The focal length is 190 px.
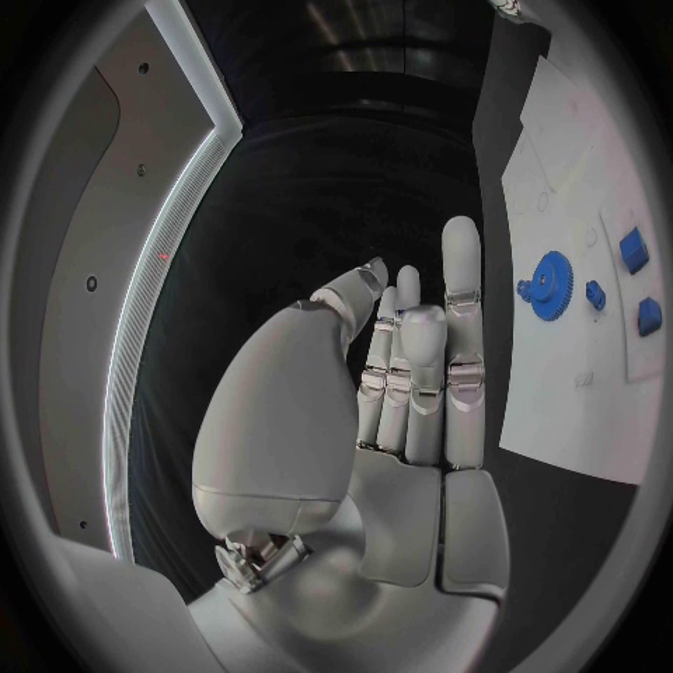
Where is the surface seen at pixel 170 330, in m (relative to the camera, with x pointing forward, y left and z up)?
(0.824, 0.966, 0.033)

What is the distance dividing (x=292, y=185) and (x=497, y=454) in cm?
107.0

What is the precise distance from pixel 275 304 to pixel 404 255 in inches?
18.41

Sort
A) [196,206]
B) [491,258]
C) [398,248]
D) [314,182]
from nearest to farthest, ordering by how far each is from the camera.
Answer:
[491,258]
[398,248]
[314,182]
[196,206]

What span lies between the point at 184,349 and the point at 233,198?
777 millimetres

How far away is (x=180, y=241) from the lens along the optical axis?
104.0 centimetres

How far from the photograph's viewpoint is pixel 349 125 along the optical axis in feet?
2.783

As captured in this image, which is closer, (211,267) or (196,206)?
(211,267)

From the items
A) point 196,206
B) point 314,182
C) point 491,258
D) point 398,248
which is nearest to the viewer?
point 491,258

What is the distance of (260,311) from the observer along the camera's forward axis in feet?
2.217

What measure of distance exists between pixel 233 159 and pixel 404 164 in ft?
4.575

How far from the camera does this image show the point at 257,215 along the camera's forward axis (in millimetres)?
831

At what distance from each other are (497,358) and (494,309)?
9.0cm

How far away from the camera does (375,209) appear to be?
25.62 inches

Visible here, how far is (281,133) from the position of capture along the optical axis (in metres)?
1.049

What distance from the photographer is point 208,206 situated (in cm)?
104.0

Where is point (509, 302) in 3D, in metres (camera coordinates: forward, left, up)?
(0.252, -0.296, 0.049)

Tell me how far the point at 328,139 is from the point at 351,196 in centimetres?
48.3

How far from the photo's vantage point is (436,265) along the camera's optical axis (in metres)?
0.543

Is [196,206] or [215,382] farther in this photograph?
[196,206]

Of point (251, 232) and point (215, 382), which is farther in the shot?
point (251, 232)

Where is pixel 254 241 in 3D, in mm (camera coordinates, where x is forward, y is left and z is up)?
(782, 393, 352)

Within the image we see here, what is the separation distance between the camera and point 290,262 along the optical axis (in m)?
0.692
